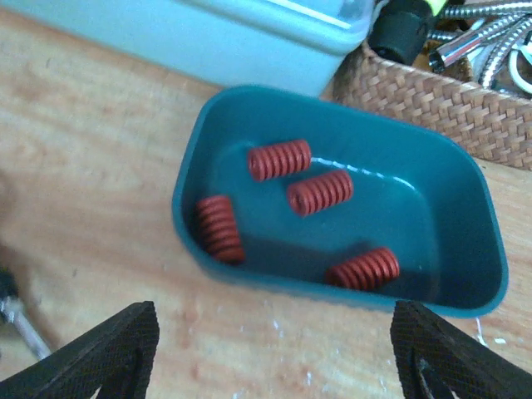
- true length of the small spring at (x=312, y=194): 59 millimetres
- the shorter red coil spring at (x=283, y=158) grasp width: 29 millimetres
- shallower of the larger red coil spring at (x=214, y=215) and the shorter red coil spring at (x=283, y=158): the larger red coil spring
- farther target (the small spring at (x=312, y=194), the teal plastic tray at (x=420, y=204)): the teal plastic tray
